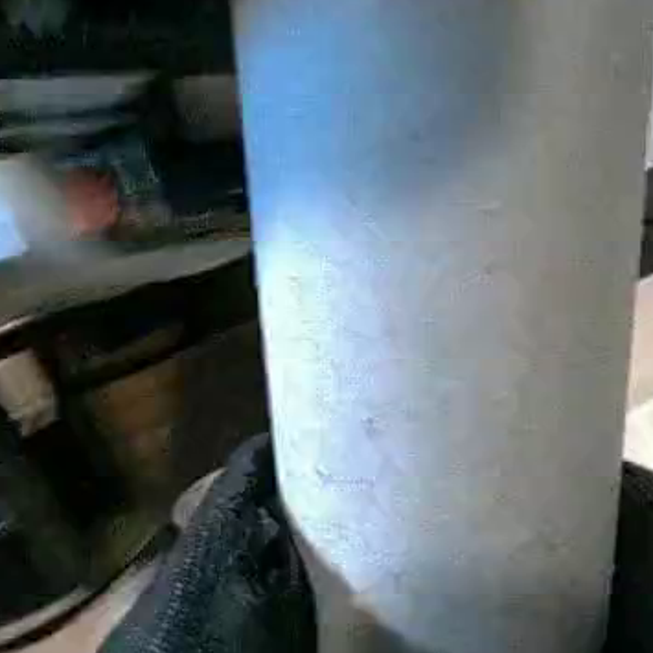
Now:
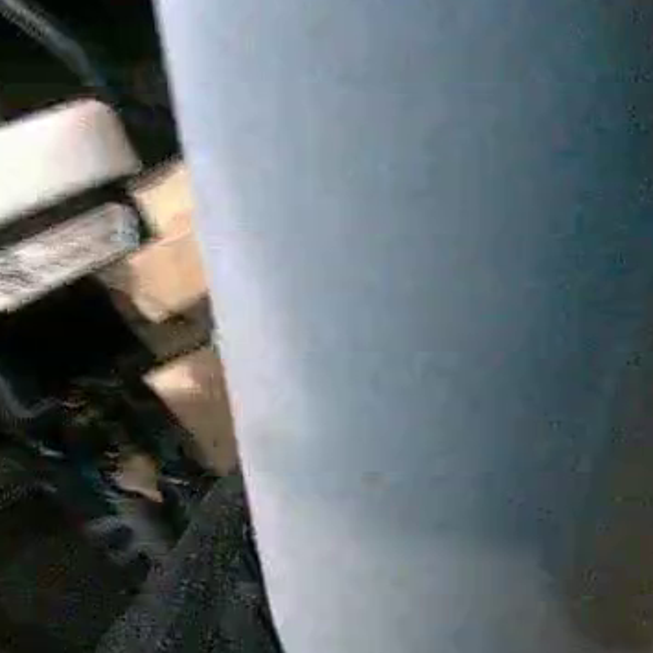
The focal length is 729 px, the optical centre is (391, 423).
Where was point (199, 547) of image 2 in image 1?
on the gripper
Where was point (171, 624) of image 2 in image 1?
on the gripper
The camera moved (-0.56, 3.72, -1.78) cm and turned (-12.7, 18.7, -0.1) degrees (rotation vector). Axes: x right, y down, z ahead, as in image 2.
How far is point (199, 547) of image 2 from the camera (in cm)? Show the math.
Match in image 1: it moves with the camera, so can't triangulate
Depth ~ 8.4 cm
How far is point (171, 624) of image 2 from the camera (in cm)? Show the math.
Match in image 1: it moves with the camera, so can't triangulate
Depth ~ 7.2 cm
